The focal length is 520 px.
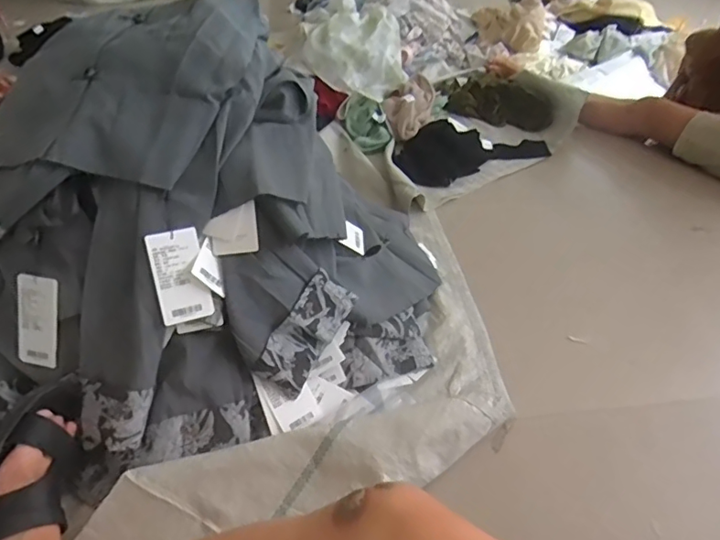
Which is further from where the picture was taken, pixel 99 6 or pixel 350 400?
pixel 99 6

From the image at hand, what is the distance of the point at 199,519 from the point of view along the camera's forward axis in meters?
0.70

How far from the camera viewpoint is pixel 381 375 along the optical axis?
856 mm

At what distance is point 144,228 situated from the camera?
70.8cm

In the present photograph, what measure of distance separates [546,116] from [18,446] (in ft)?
4.47

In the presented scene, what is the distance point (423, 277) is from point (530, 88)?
782mm

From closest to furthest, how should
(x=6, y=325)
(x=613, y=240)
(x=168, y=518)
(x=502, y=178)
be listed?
(x=168, y=518) → (x=6, y=325) → (x=613, y=240) → (x=502, y=178)

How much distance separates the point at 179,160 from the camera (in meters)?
0.71

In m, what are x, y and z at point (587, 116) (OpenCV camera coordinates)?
(0.674, -0.453, 1.485)

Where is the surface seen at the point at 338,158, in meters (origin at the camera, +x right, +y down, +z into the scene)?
(-0.051, -0.285, 1.345)

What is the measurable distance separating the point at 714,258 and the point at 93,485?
1297 millimetres

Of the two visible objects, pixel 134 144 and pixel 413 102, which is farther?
pixel 413 102

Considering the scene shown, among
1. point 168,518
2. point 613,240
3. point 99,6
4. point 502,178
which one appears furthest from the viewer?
point 99,6

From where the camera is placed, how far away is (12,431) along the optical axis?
68.0cm

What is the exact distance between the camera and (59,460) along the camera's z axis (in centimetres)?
70.6

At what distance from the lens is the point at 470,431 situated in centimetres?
73.0

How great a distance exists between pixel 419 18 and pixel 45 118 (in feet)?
4.46

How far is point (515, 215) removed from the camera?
4.036 feet

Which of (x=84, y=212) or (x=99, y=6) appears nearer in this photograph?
(x=84, y=212)

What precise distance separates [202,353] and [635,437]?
2.161 feet

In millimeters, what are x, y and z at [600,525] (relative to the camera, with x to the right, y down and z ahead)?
(325, 345, 677)

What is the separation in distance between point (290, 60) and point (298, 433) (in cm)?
111.8

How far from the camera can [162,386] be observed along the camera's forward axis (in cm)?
74.8
